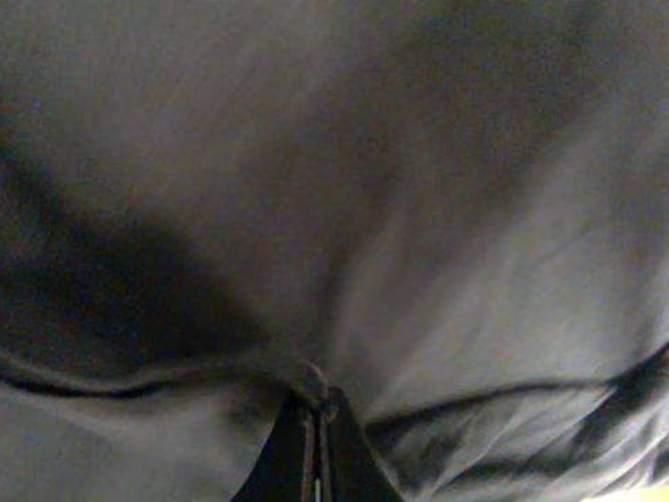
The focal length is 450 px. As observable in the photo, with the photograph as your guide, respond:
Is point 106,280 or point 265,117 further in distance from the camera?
point 265,117

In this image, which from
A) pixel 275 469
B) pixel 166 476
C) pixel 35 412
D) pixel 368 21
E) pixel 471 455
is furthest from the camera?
pixel 471 455

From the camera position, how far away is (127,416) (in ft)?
0.44

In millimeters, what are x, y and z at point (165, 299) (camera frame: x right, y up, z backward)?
(-53, -15, -141)

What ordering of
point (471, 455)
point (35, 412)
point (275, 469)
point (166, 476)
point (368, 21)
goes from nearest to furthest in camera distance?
point (275, 469) → point (35, 412) → point (166, 476) → point (368, 21) → point (471, 455)

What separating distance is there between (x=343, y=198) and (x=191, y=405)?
9.2 centimetres

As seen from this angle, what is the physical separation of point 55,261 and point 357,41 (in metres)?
0.13

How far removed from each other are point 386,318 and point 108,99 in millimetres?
132

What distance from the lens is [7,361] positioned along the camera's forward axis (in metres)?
0.12

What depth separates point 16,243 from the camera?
4.57 inches

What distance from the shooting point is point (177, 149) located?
135mm

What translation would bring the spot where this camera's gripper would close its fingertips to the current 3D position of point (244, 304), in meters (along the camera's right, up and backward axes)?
(-0.028, 0.015, -0.062)

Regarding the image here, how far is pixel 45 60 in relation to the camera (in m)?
0.11

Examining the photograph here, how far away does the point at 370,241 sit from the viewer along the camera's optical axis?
0.607ft

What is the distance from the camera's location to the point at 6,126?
10.9 cm

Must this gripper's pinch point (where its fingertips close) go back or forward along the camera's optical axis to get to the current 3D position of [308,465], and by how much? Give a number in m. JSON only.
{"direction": "back", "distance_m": 0.026}

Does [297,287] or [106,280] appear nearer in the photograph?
[106,280]

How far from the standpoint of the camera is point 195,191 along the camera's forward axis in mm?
141

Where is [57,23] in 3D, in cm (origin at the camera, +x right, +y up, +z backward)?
(-7.0, 5.8, -11.2)

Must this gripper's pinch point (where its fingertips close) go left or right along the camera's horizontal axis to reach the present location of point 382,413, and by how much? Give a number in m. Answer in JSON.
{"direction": "right", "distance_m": 0.025}

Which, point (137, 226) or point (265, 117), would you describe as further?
point (265, 117)

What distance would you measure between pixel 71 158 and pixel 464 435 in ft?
0.71

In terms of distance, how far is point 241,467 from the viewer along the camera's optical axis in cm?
16.0

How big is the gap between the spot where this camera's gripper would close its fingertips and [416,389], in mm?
130

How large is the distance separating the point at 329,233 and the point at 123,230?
0.07 m

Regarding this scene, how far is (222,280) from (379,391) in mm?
92

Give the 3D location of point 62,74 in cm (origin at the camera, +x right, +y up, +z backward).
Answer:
(-7.0, 4.6, -11.4)
